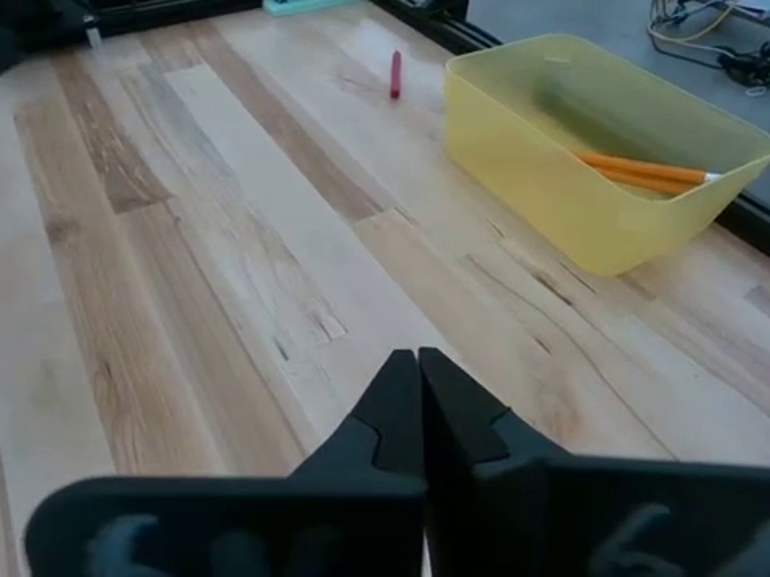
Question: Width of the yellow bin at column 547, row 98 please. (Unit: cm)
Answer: About 19.4 cm, judging by the image.

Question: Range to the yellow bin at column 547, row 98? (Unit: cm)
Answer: 43.9 cm from the camera.

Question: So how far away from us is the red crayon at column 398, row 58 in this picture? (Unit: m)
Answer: 0.509 m.

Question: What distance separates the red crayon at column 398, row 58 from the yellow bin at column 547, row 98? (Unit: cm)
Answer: Straight line: 15.4 cm.

